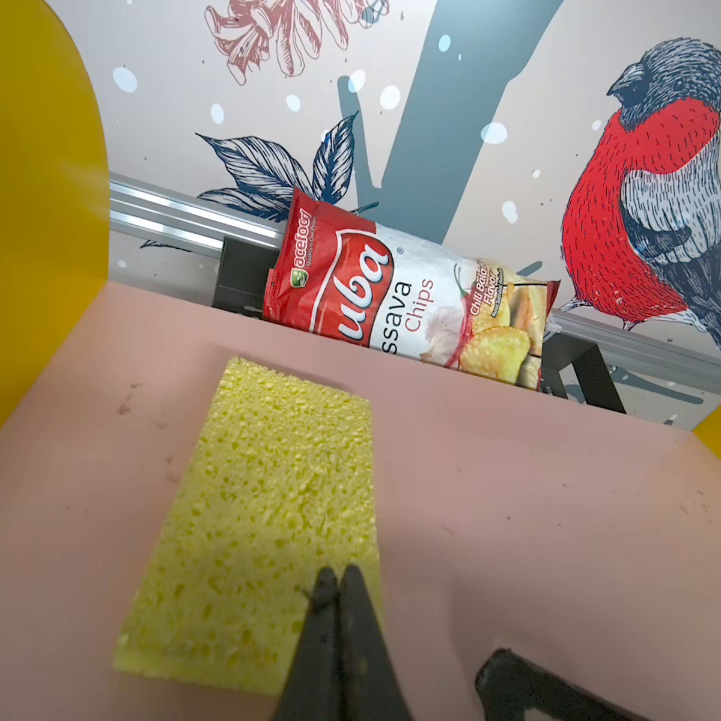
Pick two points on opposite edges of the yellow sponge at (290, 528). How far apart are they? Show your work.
True size ~ 12.3 cm
Edge pixels: (227, 688), (345, 392)
Size in the image = sqrt((345 - 227)**2 + (688 - 392)**2) = 319 px
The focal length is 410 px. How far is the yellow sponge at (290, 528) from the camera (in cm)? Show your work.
Distance from the camera = focal length * true size / size in the image = 410 * 12.3 / 319 = 15.8 cm
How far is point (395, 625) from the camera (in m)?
0.146
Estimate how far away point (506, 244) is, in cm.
43.6
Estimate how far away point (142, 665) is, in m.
0.107
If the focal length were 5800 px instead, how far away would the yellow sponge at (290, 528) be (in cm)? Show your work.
Distance from the camera = focal length * true size / size in the image = 5800 * 12.3 / 319 = 223.6 cm
